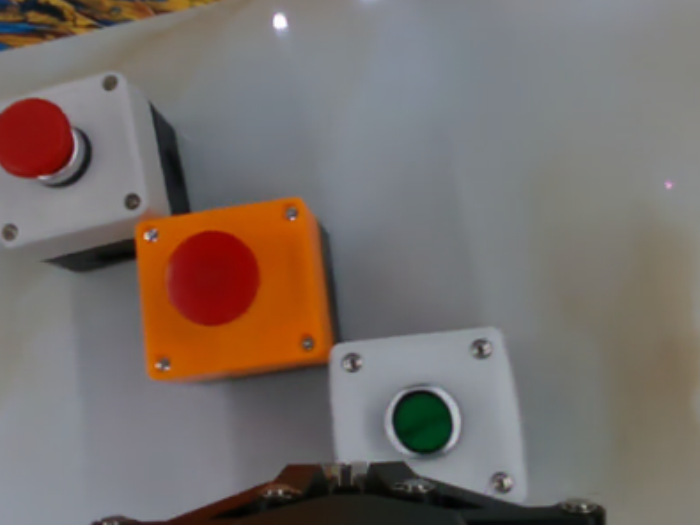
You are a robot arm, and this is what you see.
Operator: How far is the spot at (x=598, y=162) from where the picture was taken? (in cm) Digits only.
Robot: 40
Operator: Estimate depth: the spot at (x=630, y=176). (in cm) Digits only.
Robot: 40
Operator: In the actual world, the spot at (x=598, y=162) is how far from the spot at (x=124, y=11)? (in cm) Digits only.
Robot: 28
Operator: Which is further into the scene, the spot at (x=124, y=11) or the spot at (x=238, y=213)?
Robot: spot at (x=124, y=11)
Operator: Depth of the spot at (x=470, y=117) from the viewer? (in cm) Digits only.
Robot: 42
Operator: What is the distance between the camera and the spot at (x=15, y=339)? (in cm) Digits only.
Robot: 43
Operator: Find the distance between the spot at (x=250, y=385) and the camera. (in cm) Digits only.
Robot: 41
